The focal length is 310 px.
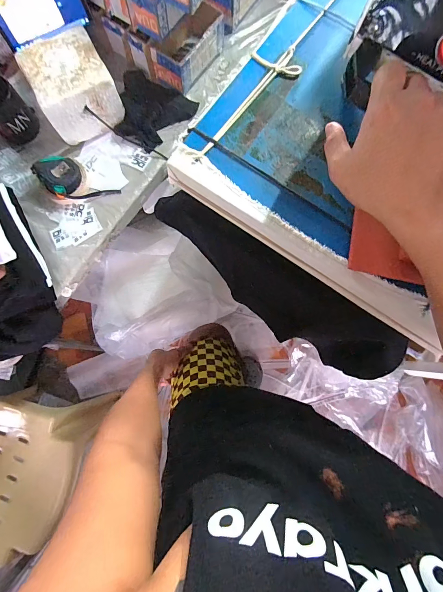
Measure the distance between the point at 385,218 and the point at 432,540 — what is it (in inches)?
9.21

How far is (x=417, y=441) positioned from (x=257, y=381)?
66.7 cm

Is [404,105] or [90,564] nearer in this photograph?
[90,564]

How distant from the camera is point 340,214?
0.361 metres

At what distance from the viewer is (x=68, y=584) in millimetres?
188

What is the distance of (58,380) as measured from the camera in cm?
133.3

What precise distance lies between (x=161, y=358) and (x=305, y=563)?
1.450ft

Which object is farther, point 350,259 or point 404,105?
point 350,259

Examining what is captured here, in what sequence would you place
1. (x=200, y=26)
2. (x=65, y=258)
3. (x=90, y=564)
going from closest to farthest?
(x=90, y=564) < (x=65, y=258) < (x=200, y=26)

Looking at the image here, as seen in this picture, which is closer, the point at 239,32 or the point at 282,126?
the point at 282,126

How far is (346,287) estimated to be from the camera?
0.366 m

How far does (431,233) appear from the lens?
0.771 ft

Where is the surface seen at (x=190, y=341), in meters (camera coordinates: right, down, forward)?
(-0.070, 0.101, 0.683)

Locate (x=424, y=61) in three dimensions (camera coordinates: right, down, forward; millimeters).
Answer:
(169, -195, 257)

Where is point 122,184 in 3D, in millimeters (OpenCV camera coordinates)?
(-209, -234, 652)

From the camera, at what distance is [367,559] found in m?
0.201

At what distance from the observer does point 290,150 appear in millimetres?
380

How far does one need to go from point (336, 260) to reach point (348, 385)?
3.407 ft

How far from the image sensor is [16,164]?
65.1 cm

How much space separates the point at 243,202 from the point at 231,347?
16.18 inches

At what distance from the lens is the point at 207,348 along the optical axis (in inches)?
26.12

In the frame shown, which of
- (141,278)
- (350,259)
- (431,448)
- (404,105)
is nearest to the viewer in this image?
(404,105)

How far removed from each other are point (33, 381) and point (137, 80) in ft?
3.914
